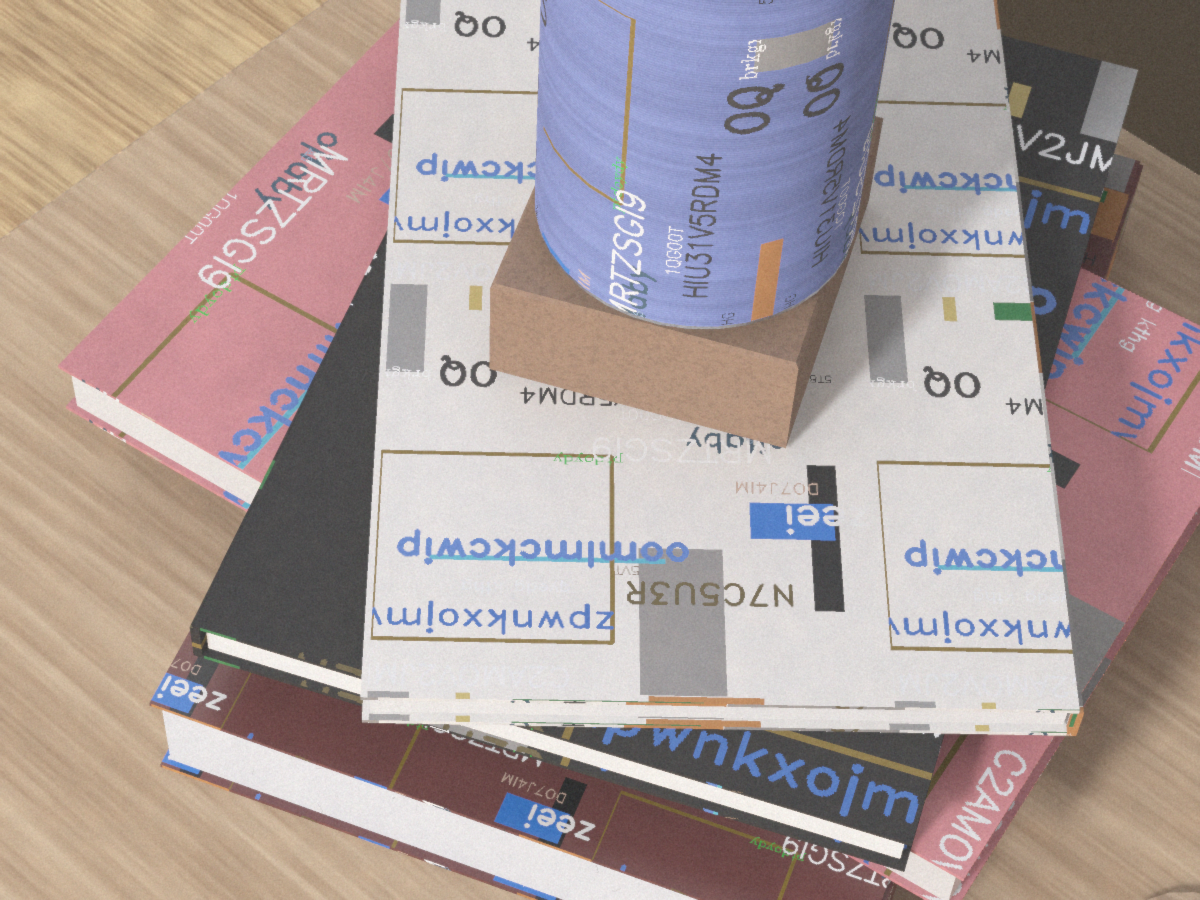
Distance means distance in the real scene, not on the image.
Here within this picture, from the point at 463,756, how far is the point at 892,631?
0.303ft

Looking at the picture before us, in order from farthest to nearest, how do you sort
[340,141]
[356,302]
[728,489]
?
1. [340,141]
2. [356,302]
3. [728,489]

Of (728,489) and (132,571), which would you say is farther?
(132,571)

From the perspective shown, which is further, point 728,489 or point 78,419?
point 78,419

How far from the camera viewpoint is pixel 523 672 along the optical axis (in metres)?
0.54

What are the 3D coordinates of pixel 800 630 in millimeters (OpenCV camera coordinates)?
(39, 36, 544)

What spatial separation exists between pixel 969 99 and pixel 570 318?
0.422 feet

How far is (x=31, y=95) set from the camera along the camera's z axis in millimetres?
1651

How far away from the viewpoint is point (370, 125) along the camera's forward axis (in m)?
0.65

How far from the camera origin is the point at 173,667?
576mm

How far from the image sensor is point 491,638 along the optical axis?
54.0 centimetres

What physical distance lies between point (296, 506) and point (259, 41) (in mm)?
1155

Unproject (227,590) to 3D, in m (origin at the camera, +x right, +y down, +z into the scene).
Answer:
(-0.075, 0.028, 0.556)

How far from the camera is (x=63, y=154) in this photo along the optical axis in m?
1.62

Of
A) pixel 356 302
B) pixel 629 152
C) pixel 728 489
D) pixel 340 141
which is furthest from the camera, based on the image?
pixel 340 141

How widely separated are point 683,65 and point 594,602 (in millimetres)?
115

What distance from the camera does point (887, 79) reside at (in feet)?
2.08

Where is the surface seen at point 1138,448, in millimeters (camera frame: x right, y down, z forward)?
(117, 0, 600)

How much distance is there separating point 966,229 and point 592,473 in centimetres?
10.7

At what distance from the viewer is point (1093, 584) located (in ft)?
1.90

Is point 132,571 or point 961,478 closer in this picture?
point 961,478

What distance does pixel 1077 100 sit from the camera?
2.118 ft

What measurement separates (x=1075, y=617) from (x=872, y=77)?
12.9 cm
